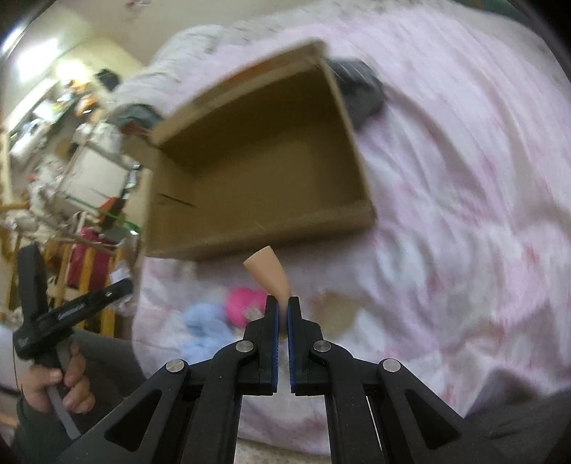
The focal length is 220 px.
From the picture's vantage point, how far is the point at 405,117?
10.57 inches

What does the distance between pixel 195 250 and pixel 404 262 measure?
0.747 feet

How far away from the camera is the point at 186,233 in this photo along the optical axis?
339 mm

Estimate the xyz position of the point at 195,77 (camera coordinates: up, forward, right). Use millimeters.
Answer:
(554, 602, -314)

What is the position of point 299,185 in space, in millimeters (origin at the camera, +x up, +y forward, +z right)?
(63, 294, 19)

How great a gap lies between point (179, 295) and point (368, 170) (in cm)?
33.6

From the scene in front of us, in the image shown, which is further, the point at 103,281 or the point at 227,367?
the point at 103,281

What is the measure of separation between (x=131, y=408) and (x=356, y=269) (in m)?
0.22

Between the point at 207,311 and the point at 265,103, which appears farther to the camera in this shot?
the point at 265,103

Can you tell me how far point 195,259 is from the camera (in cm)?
32.2

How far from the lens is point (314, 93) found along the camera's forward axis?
247 mm

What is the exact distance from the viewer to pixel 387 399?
4.8cm

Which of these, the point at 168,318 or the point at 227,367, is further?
the point at 168,318

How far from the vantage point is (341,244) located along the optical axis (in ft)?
0.78

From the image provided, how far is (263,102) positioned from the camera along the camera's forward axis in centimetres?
25.9

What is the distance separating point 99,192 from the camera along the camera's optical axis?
6.167 ft

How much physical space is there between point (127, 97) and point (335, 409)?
0.80m
